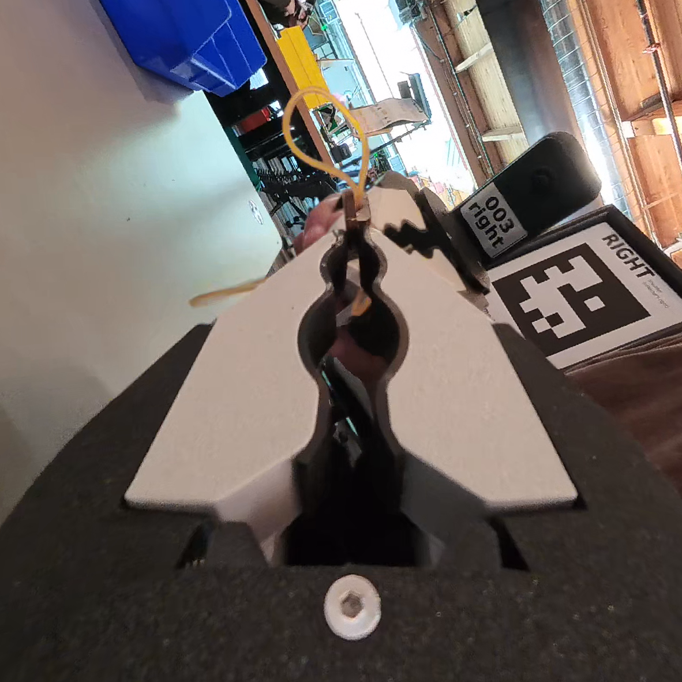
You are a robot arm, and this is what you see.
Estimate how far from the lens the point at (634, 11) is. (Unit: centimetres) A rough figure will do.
Maybe 334 centimetres.
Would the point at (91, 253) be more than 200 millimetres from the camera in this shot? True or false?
true
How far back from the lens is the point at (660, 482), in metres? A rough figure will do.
It's 0.07 metres away.
